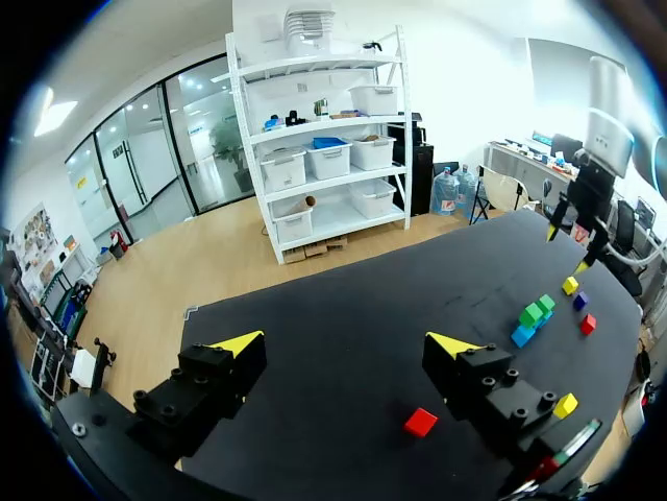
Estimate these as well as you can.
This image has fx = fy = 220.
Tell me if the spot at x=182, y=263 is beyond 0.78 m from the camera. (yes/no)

Yes

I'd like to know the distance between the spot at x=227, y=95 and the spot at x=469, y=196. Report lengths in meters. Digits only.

2.95

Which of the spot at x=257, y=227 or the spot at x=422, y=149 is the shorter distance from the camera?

spot at x=422, y=149

